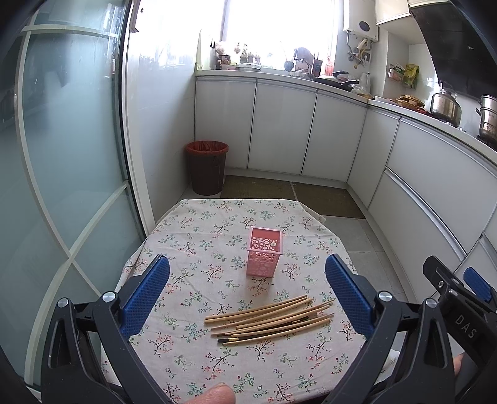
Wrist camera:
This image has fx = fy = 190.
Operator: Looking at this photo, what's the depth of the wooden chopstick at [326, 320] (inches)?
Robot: It's about 13.7 inches away.
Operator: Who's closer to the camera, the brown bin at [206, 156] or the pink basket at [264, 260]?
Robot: Looks like the pink basket.
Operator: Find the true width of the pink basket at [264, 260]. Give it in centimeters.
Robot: Roughly 7.1 centimeters.
